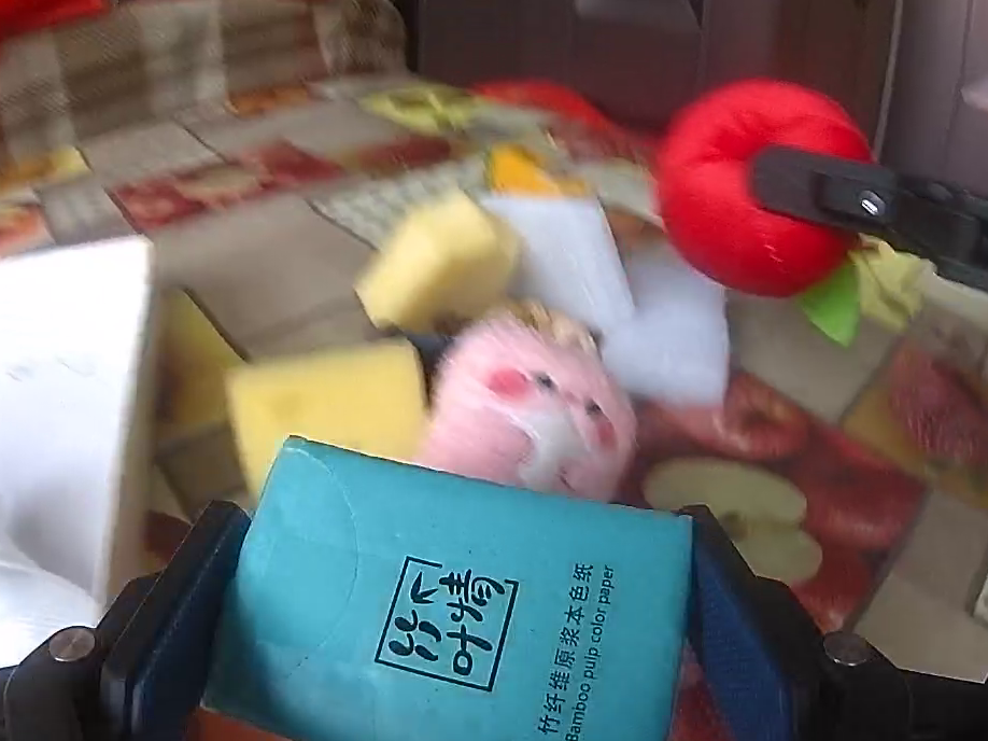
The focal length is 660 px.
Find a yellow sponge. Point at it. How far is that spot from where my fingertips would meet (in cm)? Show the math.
Where the fingertips would meet: pixel (453, 523), depth ≈ 13.1 cm
Yellow sponge: pixel (449, 262), depth ≈ 24.9 cm
Ahead = object depth - fingertip depth = 24.9 - 13.1 = 11.8 cm
Right of the fingertips ≈ -0.2 cm
Down from the fingertips ≈ -6.8 cm
Straight-line distance = √(ahead² + right² + down²) = √(11.8² + (-0.2)² + (-6.8)²) = 13.6 cm
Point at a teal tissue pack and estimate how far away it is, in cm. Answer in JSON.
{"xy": [412, 621], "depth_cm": 9.1}
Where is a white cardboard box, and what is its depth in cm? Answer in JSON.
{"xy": [12, 368], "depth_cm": 26.3}
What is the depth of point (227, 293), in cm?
32.8
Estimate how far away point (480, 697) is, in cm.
8.4
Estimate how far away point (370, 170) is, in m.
0.473
